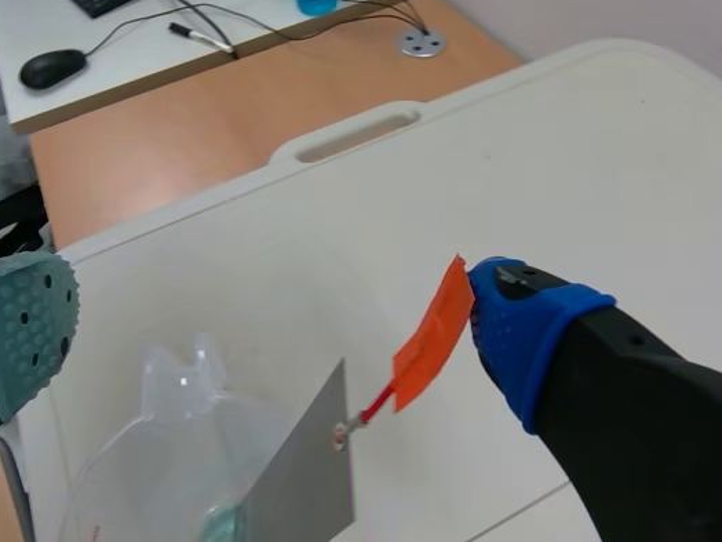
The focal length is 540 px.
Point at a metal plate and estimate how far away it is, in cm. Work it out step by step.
Pixel: (416, 44)
Opposite edges: (397, 42), (445, 42)
Apparent span = 445 - 397 = 48 px
Real span ~ 7.3 cm
Depth = focal length * real span / apparent span = 540 * 7.3 / 48 = 82.1 cm
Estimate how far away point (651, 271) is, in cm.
32.8
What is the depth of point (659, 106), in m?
0.405
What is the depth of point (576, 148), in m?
0.387
